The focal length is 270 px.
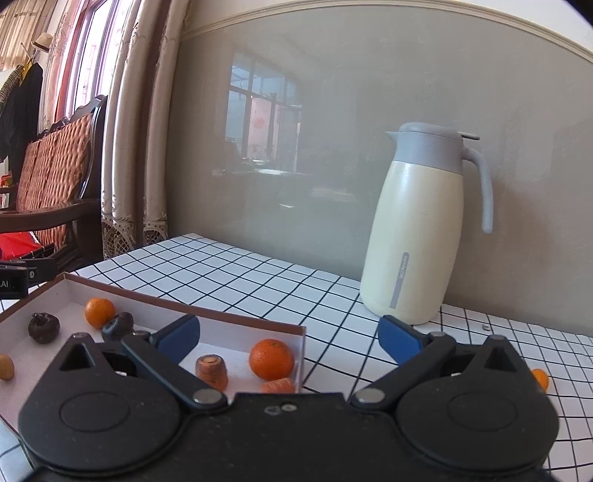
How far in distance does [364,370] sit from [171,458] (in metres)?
0.279

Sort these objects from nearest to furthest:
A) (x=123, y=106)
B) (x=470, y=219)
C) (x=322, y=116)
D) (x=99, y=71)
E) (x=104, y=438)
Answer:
1. (x=104, y=438)
2. (x=470, y=219)
3. (x=322, y=116)
4. (x=123, y=106)
5. (x=99, y=71)

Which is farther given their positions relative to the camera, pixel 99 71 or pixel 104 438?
pixel 99 71

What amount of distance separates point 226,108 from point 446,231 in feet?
1.729

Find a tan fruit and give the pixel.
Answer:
(6, 367)

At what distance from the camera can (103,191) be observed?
595 millimetres

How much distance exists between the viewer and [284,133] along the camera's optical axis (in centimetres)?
52.0

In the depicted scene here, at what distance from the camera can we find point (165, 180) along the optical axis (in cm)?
64.7

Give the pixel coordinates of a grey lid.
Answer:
[428, 129]

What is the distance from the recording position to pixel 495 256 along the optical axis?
0.390 meters

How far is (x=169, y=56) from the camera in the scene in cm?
51.1

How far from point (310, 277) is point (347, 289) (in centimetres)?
7.1

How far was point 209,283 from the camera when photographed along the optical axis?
16.98 inches

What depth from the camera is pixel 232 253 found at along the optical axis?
0.560 metres

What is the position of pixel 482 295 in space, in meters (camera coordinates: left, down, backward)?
(-0.352, 0.079, -0.413)

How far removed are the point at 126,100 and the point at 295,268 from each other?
573mm

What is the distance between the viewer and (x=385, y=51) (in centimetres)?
38.7

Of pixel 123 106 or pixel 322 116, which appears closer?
pixel 322 116

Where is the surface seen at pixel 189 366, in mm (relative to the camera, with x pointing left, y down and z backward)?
(101, 115, -250)
